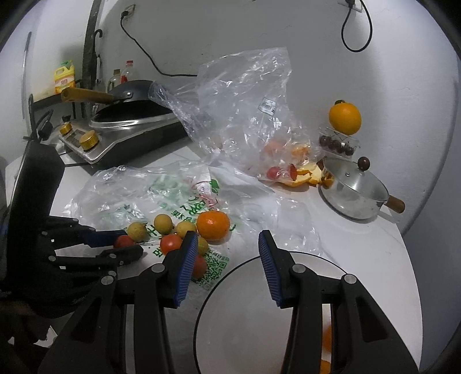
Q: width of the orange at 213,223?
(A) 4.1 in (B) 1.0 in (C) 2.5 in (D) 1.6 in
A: D
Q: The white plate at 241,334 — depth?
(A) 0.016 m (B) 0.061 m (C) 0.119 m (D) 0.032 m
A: C
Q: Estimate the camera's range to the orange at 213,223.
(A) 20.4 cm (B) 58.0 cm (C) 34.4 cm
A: A
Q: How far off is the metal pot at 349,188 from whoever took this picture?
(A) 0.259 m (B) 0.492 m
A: A
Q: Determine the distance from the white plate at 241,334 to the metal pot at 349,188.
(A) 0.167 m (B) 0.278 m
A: B
